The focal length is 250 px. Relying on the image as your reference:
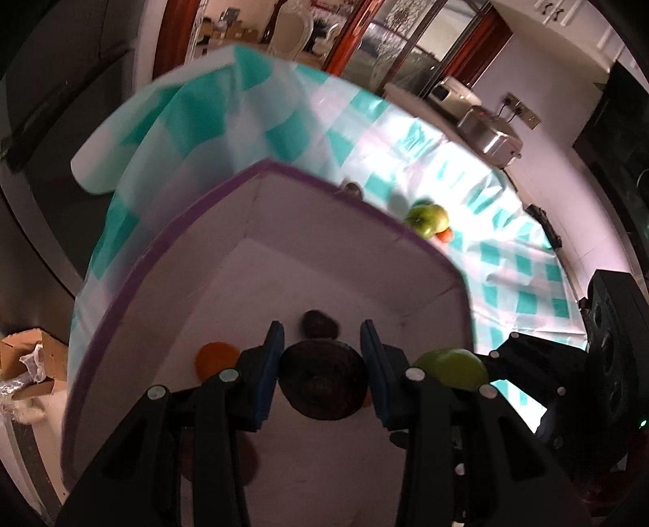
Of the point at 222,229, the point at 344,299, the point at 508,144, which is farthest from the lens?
the point at 508,144

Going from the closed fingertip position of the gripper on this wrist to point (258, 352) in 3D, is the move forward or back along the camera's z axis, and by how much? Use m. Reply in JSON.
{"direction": "back", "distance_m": 0.036}

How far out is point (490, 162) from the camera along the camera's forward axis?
87.7 centimetres

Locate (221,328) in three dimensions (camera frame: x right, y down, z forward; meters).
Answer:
(-0.101, 0.062, 0.230)

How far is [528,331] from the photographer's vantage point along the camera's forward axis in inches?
16.96

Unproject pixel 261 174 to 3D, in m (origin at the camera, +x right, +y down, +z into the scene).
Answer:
(-0.057, -0.087, 0.218)

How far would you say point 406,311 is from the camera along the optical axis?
0.32 metres

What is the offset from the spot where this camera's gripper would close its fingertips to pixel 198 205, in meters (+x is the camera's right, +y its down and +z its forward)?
(-0.089, -0.079, 0.029)

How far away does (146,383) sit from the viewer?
0.16 meters

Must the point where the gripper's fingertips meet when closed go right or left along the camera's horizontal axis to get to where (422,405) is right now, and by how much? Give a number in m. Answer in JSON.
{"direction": "right", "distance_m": 0.029}

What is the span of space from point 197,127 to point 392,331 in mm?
312

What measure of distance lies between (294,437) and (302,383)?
0.509 feet

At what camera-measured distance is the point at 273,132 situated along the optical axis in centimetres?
24.6

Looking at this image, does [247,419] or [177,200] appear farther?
[177,200]

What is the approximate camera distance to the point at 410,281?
28.4 cm

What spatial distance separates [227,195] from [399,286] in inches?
8.61

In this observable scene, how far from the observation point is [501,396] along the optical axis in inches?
2.26

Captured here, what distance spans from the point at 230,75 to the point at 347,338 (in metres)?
0.29

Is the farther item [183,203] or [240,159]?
[240,159]

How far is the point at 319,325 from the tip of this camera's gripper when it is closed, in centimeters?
11.9

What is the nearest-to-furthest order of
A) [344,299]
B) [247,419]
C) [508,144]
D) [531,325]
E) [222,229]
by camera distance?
[247,419] < [222,229] < [344,299] < [531,325] < [508,144]

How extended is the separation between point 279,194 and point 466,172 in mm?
424

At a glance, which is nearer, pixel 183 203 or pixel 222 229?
pixel 183 203

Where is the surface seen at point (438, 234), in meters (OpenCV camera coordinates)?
(0.244, -0.070, 0.487)

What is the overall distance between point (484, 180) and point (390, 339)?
0.42m

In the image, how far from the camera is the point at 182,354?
0.20m

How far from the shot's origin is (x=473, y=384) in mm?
114
